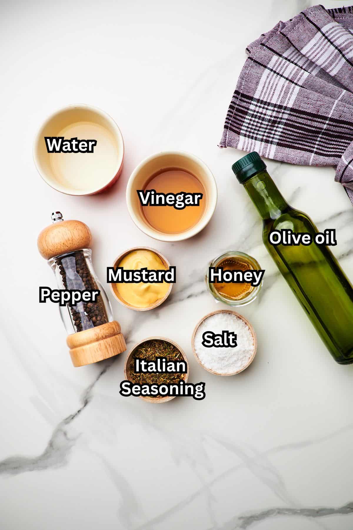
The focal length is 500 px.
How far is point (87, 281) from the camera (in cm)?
51.4
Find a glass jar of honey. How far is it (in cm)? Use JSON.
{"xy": [237, 272], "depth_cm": 49.2}
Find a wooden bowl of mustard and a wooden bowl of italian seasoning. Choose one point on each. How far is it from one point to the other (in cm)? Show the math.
Wooden bowl of mustard: pixel (141, 290), depth ≈ 50.2 cm
Wooden bowl of italian seasoning: pixel (151, 355), depth ≈ 50.7 cm
Offset in the image plane ≈ 6.7 cm
Depth offset = 50.7 - 50.2 = 0.5 cm
Straight-line distance = √(offset in the image plane² + depth offset²) = √(6.7² + 0.5²) = 6.7 cm
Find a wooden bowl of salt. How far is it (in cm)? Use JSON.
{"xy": [232, 353], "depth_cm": 49.4}
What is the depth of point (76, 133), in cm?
51.3
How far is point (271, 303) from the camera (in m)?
0.524
